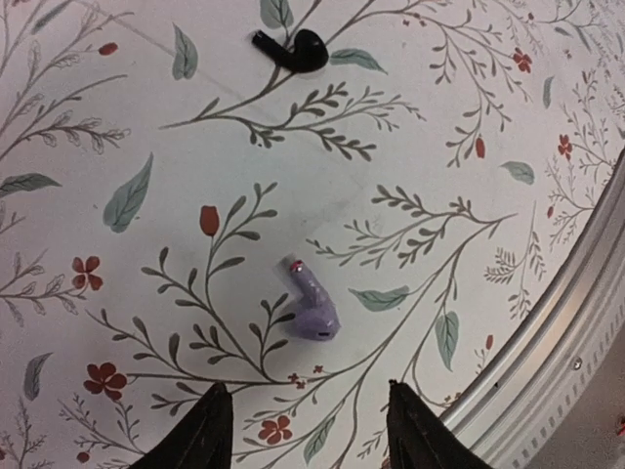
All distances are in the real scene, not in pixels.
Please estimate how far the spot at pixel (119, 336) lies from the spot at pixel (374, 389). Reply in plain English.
Around 11.4 centimetres, point to point.

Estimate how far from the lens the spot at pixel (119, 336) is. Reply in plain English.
It's roughly 11.3 centimetres from the lens.

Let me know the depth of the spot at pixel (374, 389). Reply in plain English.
14.1 centimetres or so.

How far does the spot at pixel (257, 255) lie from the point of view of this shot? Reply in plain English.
Looks like 12.5 centimetres.

